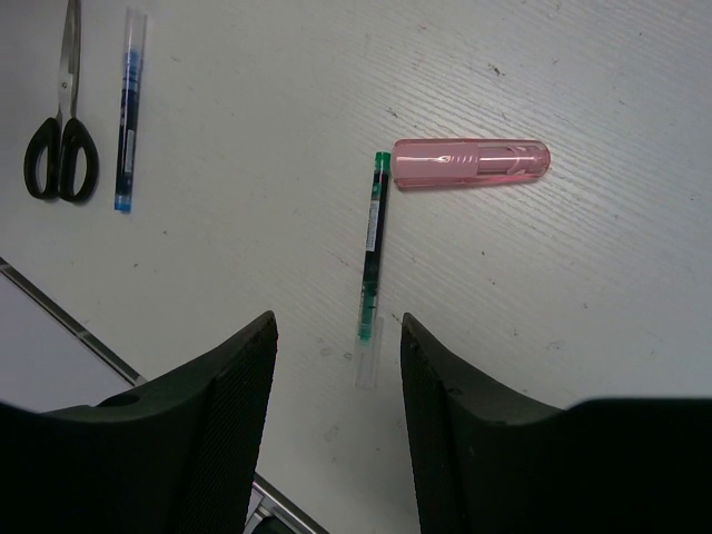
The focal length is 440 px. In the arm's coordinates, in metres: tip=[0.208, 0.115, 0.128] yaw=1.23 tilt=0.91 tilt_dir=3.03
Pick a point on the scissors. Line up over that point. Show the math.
Scissors: pixel (61, 145)
Where the gripper would land: (401, 299)
Gap right in the picture ≈ -0.257 m
Gap up in the picture ≈ 0.111 m
Picture right, in the arm's axes = (cos(yaw), sin(yaw)) = (cos(1.23), sin(1.23)) = (0.334, 0.942)
Picture up, in the arm's axes = (-sin(yaw), cos(yaw)) = (-0.942, 0.334)
Move = gap right × picture right + gap up × picture up = -0.257 × (0.334, 0.942) + 0.111 × (-0.942, 0.334) = (-0.190, -0.205) m
Goal = tip + move = (0.208, 0.115) + (-0.190, -0.205) = (0.018, -0.090) m
Length of the move = √((-0.190)² + (-0.205)²) = 0.280 m
Lined up before moving (within 0.02 m)? 0.280 ≥ 0.02, so no
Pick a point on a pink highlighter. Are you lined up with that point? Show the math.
Pink highlighter: pixel (473, 164)
Where the gripper would land: (401, 299)
Gap right in the picture ≈ 0.042 m
Gap up in the picture ≈ 0.076 m
Picture right, in the arm's axes = (cos(yaw), sin(yaw)) = (cos(1.23), sin(1.23)) = (0.334, 0.942)
Picture up, in the arm's axes = (-sin(yaw), cos(yaw)) = (-0.942, 0.334)
Move = gap right × picture right + gap up × picture up = 0.042 × (0.334, 0.942) + 0.076 × (-0.942, 0.334) = (-0.058, 0.065) m
Goal = tip + move = (0.208, 0.115) + (-0.058, 0.065) = (0.150, 0.180) m
Length of the move = √((-0.058)² + 0.065²) = 0.087 m
Lined up (within 0.02 m)? 0.087 ≥ 0.02, so no
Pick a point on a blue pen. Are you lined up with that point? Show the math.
Blue pen: pixel (129, 111)
Where the gripper would land: (401, 299)
Gap right in the picture ≈ -0.196 m
Gap up in the picture ≈ 0.130 m
Picture right, in the arm's axes = (cos(yaw), sin(yaw)) = (cos(1.23), sin(1.23)) = (0.334, 0.942)
Picture up, in the arm's axes = (-sin(yaw), cos(yaw)) = (-0.942, 0.334)
Move = gap right × picture right + gap up × picture up = -0.196 × (0.334, 0.942) + 0.130 × (-0.942, 0.334) = (-0.188, -0.141) m
Goal = tip + move = (0.208, 0.115) + (-0.188, -0.141) = (0.020, -0.026) m
Length of the move = √((-0.188)² + (-0.141)²) = 0.235 m
Lined up (within 0.02 m)? 0.235 ≥ 0.02, so no
